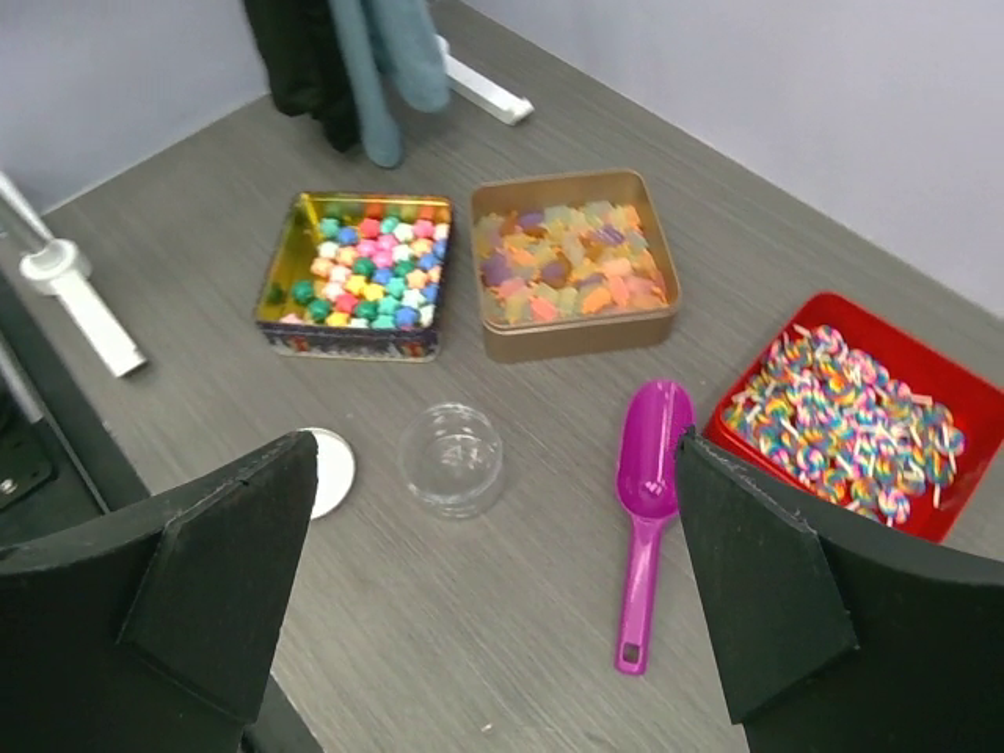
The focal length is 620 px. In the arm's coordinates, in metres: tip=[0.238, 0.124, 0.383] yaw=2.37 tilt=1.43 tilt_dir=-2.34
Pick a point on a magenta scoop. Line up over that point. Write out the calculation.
Magenta scoop: pixel (661, 411)
Going straight down, the gripper lands at: (512, 655)
Offset right in the picture ~ 0.123 m
Offset up in the picture ~ 0.180 m
Picture right, in the arm's axes = (cos(yaw), sin(yaw)) = (cos(2.37), sin(2.37)) = (-0.717, 0.697)
Picture up, in the arm's axes = (-sin(yaw), cos(yaw)) = (-0.697, -0.717)
Move = offset right * picture right + offset up * picture up = 0.123 * (-0.717, 0.697) + 0.180 * (-0.697, -0.717) = (-0.214, -0.043) m
New position = tip + move = (0.238, 0.124) + (-0.214, -0.043) = (0.024, 0.081) m
Length of the move = sqrt((-0.214)**2 + (-0.043)**2) = 0.218 m
Lined up already (within 0.02 m)? 0.218 >= 0.02, so no
